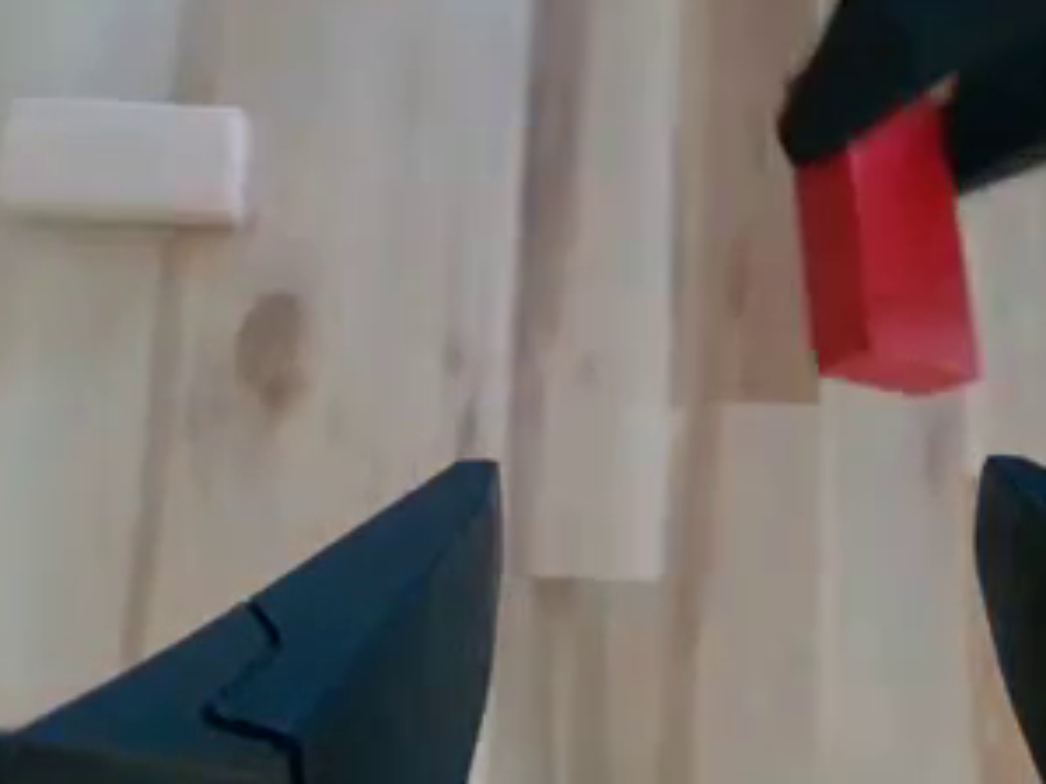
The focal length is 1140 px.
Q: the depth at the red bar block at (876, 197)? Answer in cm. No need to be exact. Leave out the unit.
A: 20
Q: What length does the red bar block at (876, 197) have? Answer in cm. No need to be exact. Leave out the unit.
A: 4
